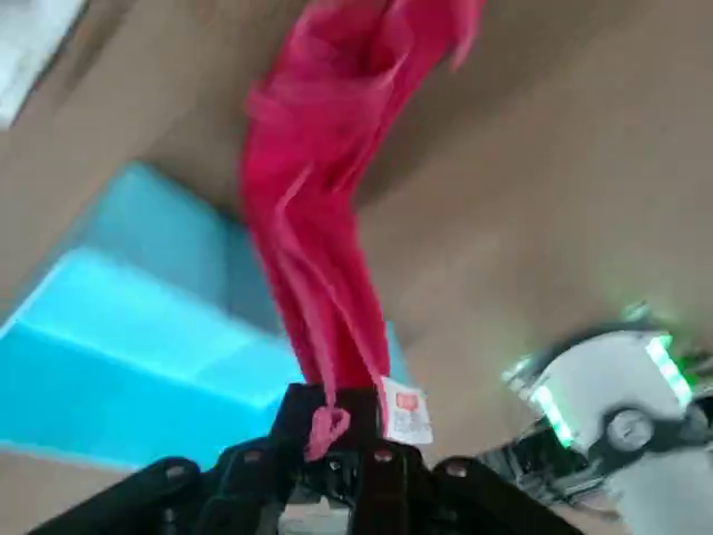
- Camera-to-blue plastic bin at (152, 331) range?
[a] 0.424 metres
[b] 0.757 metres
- [a] 0.424 metres
